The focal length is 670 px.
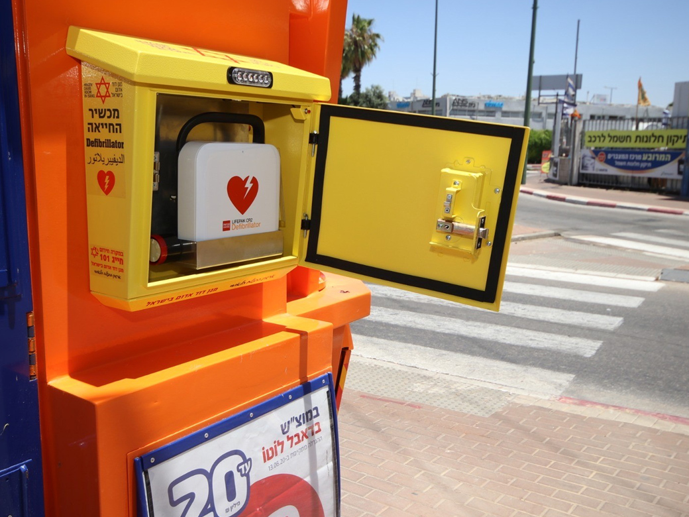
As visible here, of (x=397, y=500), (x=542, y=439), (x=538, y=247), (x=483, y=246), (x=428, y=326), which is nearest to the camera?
(x=483, y=246)

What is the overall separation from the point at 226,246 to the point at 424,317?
6.24 meters

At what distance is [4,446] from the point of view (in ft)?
6.38

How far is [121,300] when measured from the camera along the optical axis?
2058 millimetres

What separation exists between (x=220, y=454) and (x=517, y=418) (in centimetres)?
361

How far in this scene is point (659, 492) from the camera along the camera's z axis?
4327 millimetres

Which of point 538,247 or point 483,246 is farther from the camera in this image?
point 538,247

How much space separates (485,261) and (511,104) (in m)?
73.0

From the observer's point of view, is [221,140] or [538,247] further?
[538,247]

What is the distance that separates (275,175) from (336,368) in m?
1.40

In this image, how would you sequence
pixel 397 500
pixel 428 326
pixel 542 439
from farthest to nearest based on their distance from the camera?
1. pixel 428 326
2. pixel 542 439
3. pixel 397 500

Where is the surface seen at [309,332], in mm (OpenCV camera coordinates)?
(-147, 306, 2778)

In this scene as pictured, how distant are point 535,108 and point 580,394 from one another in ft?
222

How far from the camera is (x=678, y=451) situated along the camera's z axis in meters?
4.94

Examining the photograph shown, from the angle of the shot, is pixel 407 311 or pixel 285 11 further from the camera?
pixel 407 311

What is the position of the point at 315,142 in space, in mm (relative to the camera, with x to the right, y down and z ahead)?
(-116, -456, 2652)

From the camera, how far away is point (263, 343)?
258cm

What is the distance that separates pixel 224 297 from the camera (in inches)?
105

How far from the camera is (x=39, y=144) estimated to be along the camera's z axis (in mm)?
1915

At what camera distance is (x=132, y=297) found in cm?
206

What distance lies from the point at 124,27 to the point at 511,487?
3.55 m

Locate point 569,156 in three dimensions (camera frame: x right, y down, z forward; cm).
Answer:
(938, -424, 2801)

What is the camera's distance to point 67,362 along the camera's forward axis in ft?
6.81
